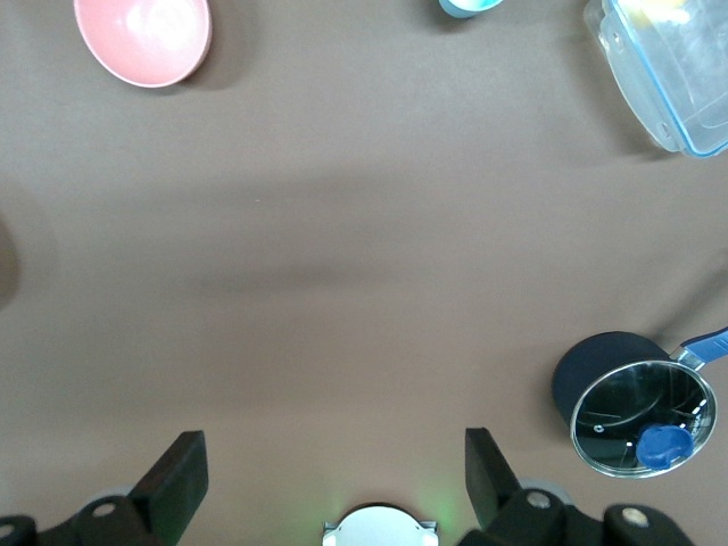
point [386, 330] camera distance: 60.7 cm
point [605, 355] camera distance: 55.7 cm
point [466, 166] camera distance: 53.4 cm
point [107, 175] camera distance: 55.9 cm
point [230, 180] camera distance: 55.3 cm
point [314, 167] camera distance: 54.3 cm
